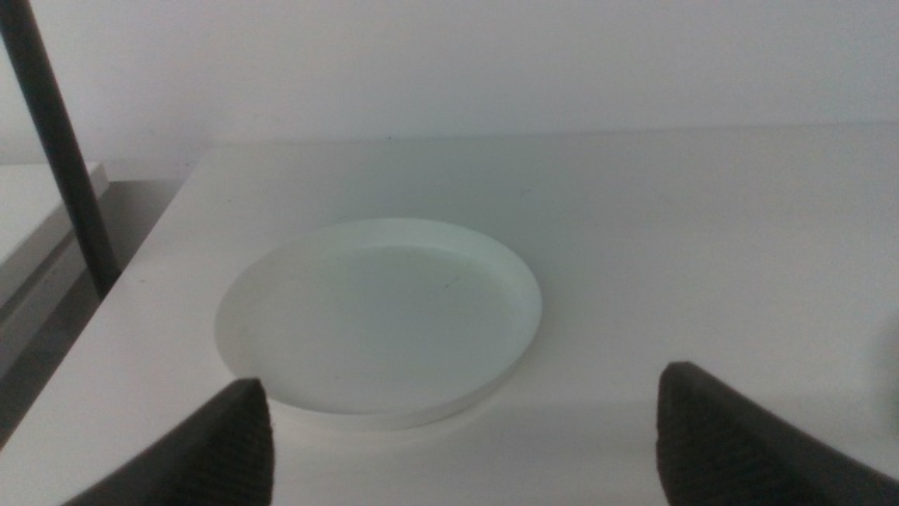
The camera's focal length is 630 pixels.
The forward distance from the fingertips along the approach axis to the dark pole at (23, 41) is 0.308 meters.
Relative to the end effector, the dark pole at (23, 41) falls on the left.
